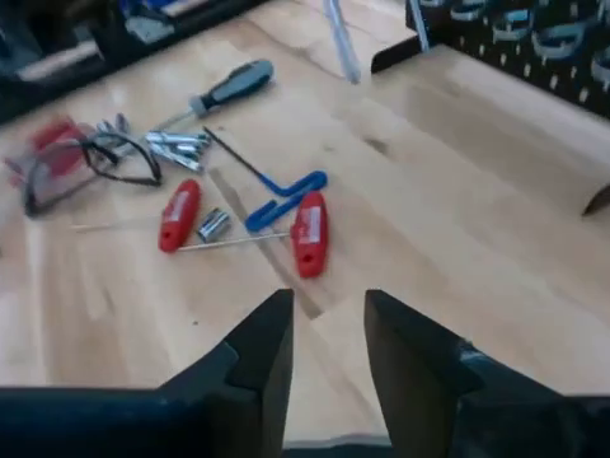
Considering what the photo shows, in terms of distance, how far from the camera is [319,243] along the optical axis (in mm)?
283

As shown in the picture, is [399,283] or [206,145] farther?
[206,145]

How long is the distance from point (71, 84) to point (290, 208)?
1.469 feet

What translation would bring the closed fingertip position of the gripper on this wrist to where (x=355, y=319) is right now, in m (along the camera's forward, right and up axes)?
(0.146, 0.024, -0.037)

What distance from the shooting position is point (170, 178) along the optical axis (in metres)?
0.394

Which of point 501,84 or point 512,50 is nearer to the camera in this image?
point 512,50

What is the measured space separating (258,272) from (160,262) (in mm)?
86

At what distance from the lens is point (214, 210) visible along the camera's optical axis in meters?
0.330

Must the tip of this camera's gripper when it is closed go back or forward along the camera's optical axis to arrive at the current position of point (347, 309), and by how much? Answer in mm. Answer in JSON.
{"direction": "forward", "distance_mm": 152}

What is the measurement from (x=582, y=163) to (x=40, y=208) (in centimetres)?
47.6

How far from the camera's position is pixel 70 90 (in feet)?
1.900

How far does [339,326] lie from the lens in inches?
10.03

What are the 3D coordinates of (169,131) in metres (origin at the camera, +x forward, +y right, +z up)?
(0.453, -0.151, 0.108)

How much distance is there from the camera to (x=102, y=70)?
58.9cm

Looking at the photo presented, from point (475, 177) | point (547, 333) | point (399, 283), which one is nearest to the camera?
point (547, 333)

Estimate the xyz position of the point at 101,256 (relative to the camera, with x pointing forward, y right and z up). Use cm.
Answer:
(34.2, -17.3, -2.3)

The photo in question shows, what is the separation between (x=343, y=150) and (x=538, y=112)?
163 mm

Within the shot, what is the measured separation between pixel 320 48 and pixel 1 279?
1.379 ft

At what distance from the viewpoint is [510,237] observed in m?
0.272

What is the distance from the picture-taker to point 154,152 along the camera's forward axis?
0.422m

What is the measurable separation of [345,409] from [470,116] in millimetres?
270

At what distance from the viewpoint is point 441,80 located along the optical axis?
406mm

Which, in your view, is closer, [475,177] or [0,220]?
[475,177]

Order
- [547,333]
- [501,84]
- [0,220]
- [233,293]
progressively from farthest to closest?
[0,220] > [501,84] > [233,293] > [547,333]

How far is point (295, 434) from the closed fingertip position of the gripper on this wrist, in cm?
14.2

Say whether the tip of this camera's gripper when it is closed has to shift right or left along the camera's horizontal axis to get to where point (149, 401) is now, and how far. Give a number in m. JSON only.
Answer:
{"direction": "left", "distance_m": 0.020}

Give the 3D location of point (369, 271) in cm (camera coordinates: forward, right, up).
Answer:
(27.7, 4.3, -2.9)
